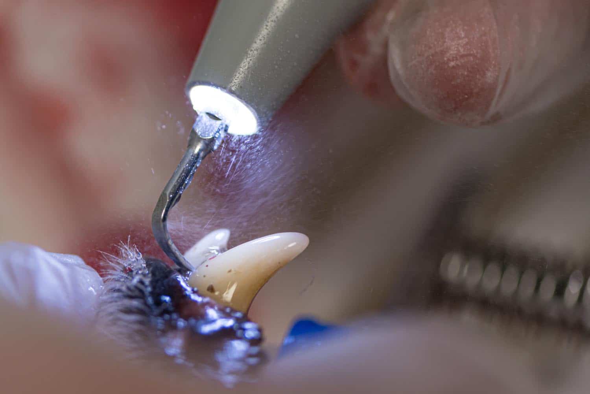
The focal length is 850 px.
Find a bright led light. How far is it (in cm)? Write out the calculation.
Position in the image: (224, 108)
Endpoints: (190, 88), (257, 129)
Apparent size = √((257 − 190)² + (129 − 88)²) = 79 px
Real size ≈ 1.1 cm
Depth = focal length × real size ÷ apparent size = 850 × 1.1 ÷ 79 = 11.8 cm
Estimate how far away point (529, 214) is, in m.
0.123
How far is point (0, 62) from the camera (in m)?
0.135
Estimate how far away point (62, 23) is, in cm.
13.9
